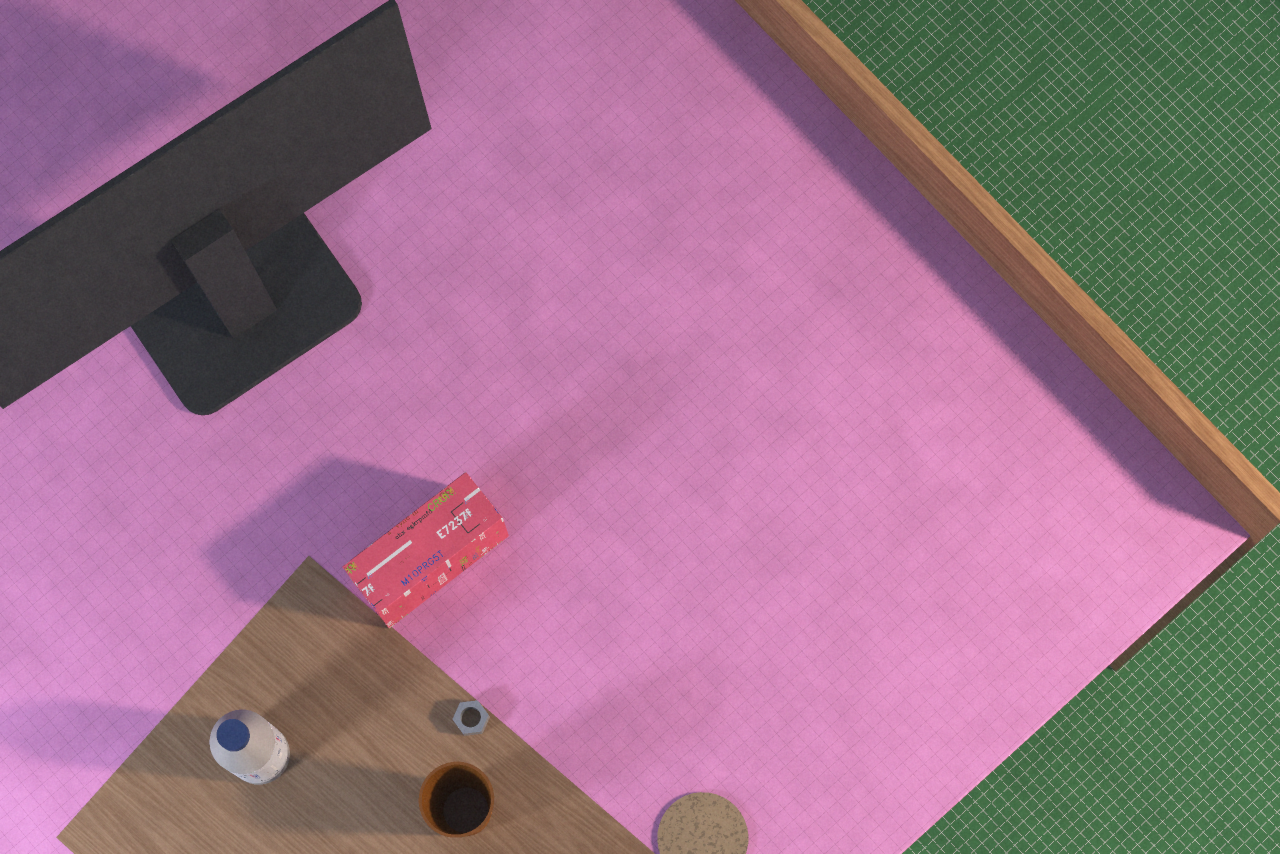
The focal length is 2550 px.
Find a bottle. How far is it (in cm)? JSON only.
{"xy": [249, 747], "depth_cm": 246.5}
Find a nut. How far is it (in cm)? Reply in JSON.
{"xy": [466, 707], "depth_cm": 259.4}
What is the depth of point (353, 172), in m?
2.58
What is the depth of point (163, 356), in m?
2.70
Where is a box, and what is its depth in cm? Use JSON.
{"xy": [427, 550], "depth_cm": 255.8}
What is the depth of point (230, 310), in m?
2.62
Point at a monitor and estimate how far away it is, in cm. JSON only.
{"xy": [211, 226], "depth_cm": 244.7}
